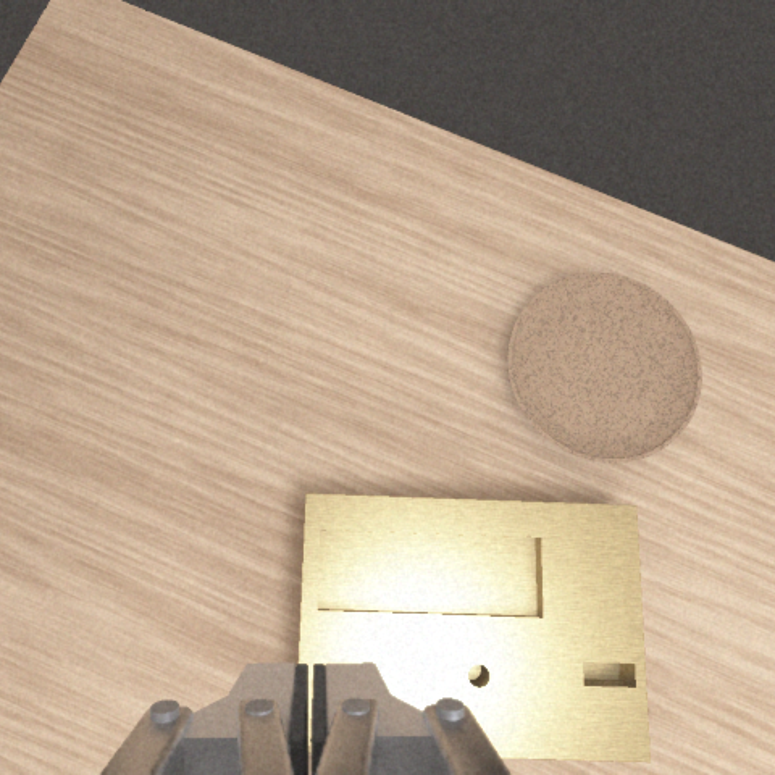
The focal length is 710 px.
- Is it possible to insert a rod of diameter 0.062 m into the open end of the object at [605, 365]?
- yes
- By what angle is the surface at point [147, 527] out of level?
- ~0°
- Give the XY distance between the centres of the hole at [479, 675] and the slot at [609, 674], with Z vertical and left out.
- ~0.078 m
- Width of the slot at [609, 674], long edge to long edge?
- ~0.013 m
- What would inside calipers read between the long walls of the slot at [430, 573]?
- ~0.047 m
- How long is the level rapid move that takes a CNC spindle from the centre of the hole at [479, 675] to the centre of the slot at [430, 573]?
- ~0.064 m
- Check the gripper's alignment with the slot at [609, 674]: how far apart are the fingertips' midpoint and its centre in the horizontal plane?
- ~0.184 m
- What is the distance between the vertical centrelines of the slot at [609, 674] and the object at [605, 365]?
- ~0.197 m
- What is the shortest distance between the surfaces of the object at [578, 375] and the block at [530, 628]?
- ~0.029 m
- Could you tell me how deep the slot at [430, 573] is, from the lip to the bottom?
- ~0.012 m
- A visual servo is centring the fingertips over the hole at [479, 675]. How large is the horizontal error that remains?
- ~0.111 m
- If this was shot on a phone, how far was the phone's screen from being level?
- ~13°
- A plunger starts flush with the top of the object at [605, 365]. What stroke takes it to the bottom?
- ~0.008 m
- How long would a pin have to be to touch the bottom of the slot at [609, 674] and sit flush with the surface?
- ~0.023 m
